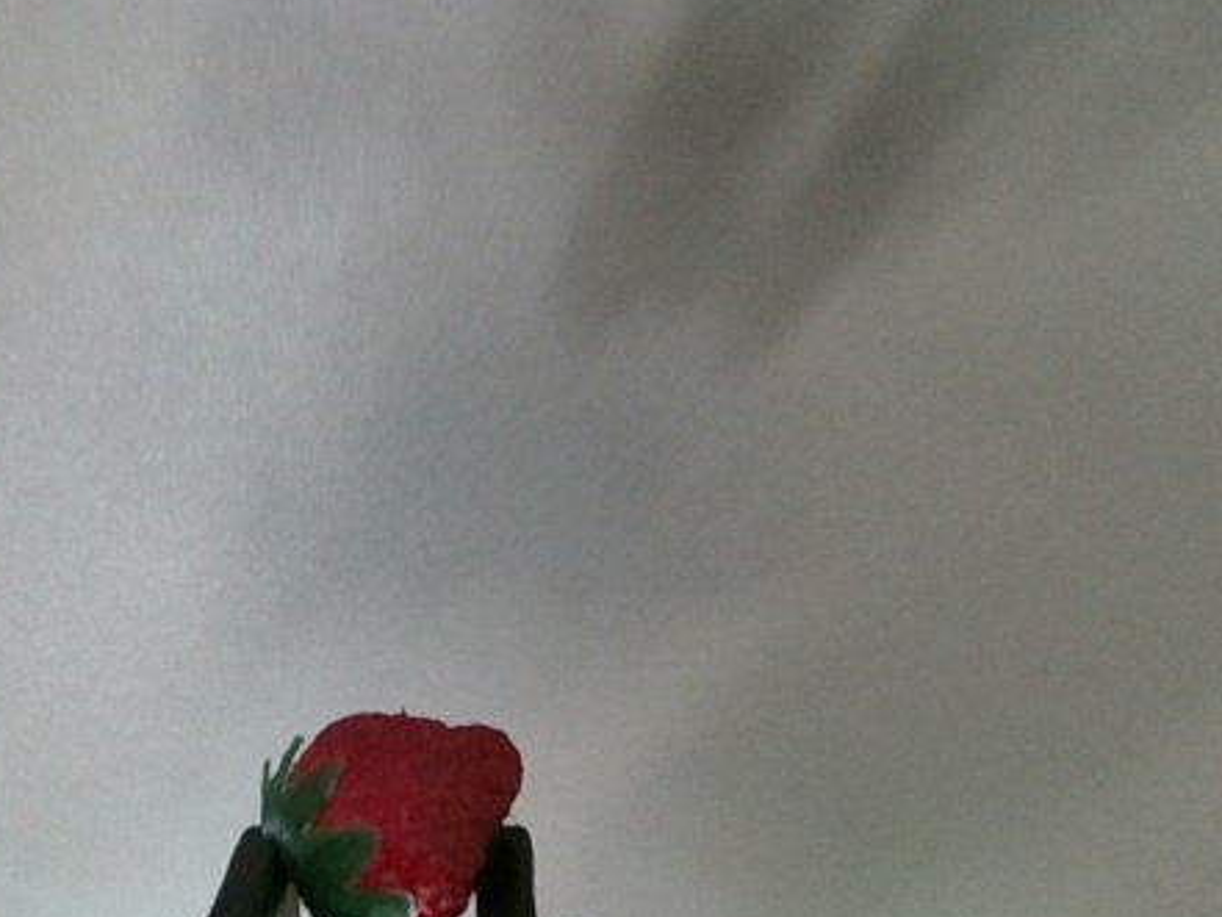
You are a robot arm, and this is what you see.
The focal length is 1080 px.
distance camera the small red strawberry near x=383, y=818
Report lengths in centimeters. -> 14.2
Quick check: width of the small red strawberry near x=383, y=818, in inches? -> 1.5
